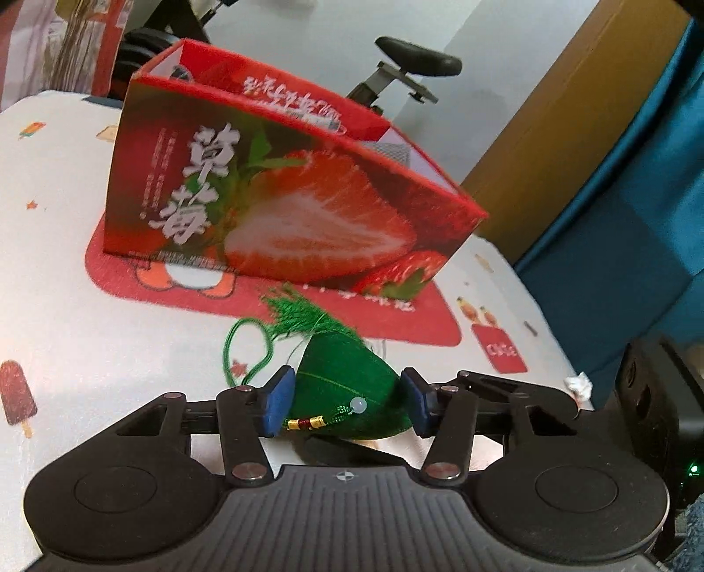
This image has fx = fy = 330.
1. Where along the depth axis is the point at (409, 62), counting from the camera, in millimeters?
Roughly 695 mm.
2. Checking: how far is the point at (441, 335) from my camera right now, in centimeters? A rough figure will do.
Roughly 35 cm.
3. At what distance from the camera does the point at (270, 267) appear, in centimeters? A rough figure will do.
Roughly 26 cm.
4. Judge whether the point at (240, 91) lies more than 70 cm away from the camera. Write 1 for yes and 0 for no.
0
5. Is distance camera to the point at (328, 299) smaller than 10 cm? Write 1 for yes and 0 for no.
0
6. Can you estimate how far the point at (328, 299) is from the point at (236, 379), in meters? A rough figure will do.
Roughly 0.12 m.
